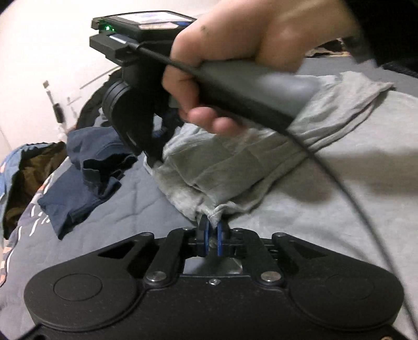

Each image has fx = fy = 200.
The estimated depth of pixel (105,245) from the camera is 179mm.
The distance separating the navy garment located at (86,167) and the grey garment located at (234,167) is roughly 217mm.
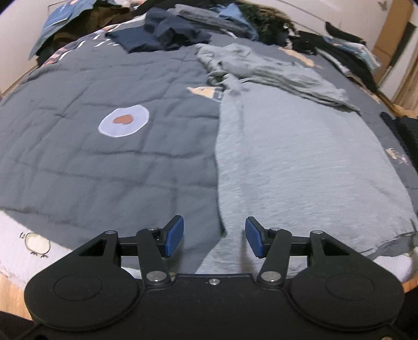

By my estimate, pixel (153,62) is 363mm from the camera.
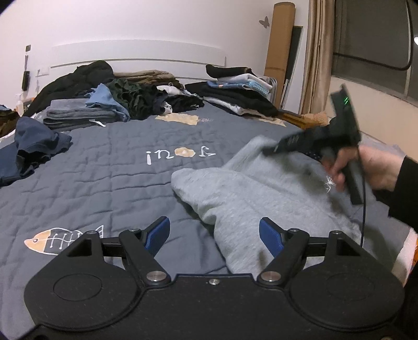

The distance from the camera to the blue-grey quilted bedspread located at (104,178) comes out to 351mm.
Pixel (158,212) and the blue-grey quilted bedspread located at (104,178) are 154mm apart.
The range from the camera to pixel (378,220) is 327mm.
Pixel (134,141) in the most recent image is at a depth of 530mm.
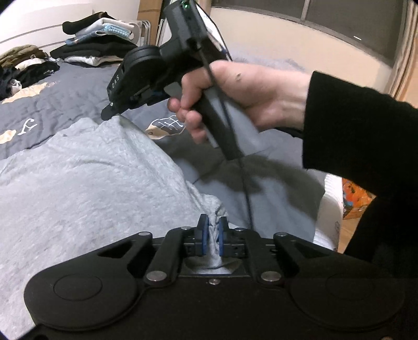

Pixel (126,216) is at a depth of 133mm.
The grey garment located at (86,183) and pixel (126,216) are 53mm apart.
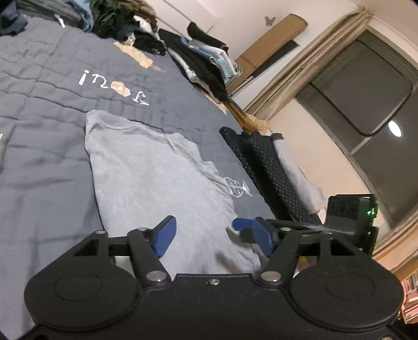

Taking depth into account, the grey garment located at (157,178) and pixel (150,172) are 12mm apart.
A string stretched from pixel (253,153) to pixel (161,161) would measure 394mm.
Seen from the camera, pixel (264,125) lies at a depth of 1580mm.
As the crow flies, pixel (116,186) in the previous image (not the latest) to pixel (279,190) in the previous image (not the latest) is 181mm.
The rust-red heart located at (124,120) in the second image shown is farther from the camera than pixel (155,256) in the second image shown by 162mm.
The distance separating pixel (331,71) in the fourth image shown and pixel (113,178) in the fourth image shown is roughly 1452mm.
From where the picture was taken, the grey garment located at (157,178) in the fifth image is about 236mm away.
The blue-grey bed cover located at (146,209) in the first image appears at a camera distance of 209mm.
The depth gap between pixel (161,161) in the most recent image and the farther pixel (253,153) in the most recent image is 335mm.
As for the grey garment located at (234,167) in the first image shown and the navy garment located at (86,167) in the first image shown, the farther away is the navy garment.
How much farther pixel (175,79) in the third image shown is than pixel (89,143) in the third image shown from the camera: 1030mm.
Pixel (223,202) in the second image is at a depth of 196mm.
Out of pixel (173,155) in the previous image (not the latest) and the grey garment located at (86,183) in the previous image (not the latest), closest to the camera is the grey garment located at (86,183) in the previous image (not the latest).
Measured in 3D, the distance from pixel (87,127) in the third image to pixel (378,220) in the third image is 924mm.
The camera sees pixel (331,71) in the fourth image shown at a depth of 1053mm.
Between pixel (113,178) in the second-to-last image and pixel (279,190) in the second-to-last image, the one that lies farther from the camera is pixel (279,190) in the second-to-last image.
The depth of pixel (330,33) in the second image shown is 894mm.
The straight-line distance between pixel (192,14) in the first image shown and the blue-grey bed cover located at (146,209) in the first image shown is 1735mm.
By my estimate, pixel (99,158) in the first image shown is 268mm from the camera.
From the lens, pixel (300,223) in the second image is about 197mm away.
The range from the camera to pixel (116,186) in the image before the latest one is 151mm.
